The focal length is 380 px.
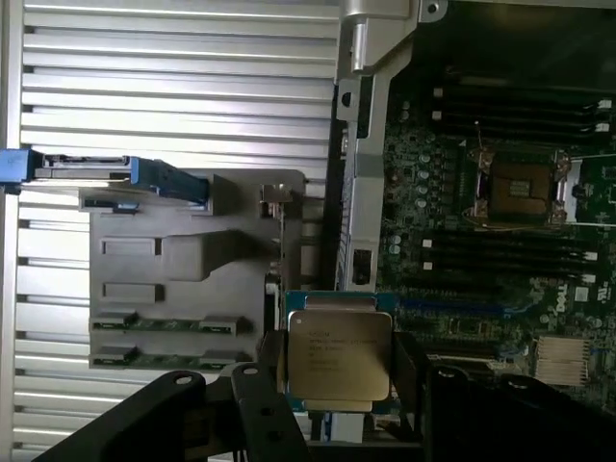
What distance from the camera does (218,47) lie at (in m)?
0.375

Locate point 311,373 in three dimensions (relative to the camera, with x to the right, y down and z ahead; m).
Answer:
(0.002, 0.052, 0.141)

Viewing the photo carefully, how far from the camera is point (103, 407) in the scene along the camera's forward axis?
0.394 metres

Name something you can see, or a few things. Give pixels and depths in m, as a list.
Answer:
- cpu (339, 357): 0.141 m

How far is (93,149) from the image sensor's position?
0.387 metres

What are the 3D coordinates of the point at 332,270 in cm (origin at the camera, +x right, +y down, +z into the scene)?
(2.5, 3.5, 37.9)

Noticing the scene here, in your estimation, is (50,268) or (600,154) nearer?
(600,154)

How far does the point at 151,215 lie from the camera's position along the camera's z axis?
38.0 cm

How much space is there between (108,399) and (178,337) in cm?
11.6

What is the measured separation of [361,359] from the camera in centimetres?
14.0

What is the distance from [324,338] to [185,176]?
19.6cm

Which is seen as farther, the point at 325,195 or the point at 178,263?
the point at 325,195

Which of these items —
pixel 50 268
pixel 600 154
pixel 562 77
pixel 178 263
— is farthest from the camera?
pixel 50 268

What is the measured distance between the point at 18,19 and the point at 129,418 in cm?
47.6

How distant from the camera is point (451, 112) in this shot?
350 millimetres

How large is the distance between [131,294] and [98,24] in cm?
27.6

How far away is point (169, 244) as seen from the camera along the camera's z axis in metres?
0.241

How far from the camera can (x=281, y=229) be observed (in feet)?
0.987
